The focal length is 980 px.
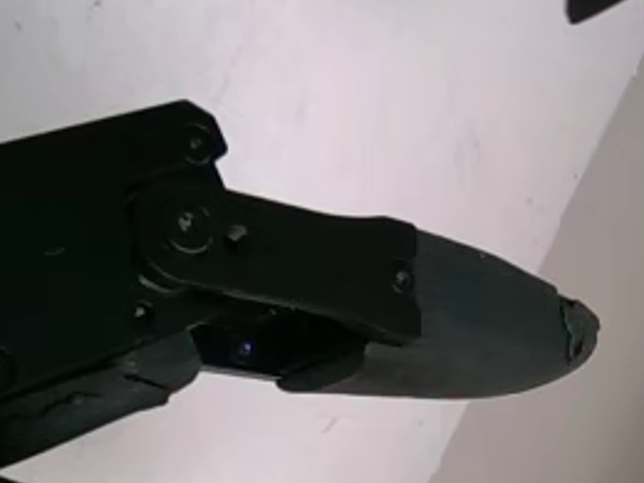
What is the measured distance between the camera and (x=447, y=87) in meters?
0.445

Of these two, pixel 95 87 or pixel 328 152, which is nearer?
pixel 95 87

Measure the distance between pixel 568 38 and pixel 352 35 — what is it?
0.770 ft

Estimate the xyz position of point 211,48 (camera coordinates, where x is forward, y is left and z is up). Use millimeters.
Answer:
(292, 33, 56)

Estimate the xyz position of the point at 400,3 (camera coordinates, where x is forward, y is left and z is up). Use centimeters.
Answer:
(38.2, -2.9, 8.9)

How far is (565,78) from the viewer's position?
0.577 metres

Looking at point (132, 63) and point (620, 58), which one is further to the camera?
point (620, 58)

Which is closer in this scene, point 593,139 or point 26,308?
point 26,308

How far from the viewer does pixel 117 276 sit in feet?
0.288

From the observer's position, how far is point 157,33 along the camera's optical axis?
26.9 cm

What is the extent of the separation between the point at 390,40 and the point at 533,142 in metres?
0.207

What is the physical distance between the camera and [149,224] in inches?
3.55

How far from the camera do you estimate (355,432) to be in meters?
0.493

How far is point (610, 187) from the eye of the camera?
2.248ft

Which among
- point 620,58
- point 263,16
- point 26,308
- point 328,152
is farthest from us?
point 620,58

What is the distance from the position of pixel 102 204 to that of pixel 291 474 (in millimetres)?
371

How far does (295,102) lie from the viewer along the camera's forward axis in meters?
0.343

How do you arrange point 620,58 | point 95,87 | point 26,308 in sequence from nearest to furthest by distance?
point 26,308 → point 95,87 → point 620,58

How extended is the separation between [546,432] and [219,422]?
355 millimetres

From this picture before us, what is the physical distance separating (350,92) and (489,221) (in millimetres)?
201

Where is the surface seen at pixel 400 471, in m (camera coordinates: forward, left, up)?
(0.574, -0.046, -0.138)

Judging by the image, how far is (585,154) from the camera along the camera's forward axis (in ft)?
2.180

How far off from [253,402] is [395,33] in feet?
0.506
